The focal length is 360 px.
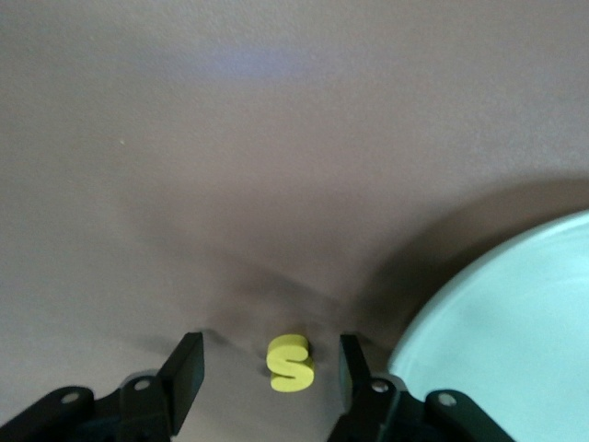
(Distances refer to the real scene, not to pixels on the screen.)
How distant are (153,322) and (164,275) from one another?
0.92 inches

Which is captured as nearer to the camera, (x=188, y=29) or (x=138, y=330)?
(x=188, y=29)

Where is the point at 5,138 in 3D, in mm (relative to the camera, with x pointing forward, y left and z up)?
(133, 110, 32)

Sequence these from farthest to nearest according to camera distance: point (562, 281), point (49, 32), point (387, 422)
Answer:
point (562, 281) → point (49, 32) → point (387, 422)

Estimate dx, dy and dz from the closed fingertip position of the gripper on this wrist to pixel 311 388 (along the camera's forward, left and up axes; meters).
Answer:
(0.001, -0.018, -0.017)

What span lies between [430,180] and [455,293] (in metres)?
0.05

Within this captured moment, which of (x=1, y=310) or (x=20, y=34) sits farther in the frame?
(x=1, y=310)

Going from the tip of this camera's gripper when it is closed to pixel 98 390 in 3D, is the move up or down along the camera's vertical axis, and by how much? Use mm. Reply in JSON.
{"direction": "down", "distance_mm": 19}

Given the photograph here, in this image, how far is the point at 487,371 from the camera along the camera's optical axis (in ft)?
0.51

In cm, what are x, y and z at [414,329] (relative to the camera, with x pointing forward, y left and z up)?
(14.0, -4.6, -4.2)

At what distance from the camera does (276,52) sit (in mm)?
127

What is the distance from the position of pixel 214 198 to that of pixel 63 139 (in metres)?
0.06

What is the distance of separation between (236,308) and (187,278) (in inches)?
0.98

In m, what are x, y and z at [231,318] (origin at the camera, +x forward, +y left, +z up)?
(0.155, 0.028, -0.042)

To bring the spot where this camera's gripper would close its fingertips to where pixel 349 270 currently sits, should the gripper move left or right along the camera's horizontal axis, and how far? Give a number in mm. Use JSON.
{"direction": "right", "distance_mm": 33}

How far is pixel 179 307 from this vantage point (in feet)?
0.50

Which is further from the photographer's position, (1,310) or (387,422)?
(1,310)

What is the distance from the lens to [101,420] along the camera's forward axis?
0.10 meters

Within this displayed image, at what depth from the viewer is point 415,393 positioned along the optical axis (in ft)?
0.50

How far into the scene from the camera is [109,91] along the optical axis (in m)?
0.13

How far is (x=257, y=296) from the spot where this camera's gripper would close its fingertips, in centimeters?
3.1

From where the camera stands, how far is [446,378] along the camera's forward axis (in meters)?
0.15

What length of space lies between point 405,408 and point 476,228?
7.7 cm

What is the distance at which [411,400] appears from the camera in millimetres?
113

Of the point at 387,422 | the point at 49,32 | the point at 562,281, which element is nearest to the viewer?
the point at 387,422

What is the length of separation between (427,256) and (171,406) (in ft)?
0.37

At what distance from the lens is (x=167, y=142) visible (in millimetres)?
135
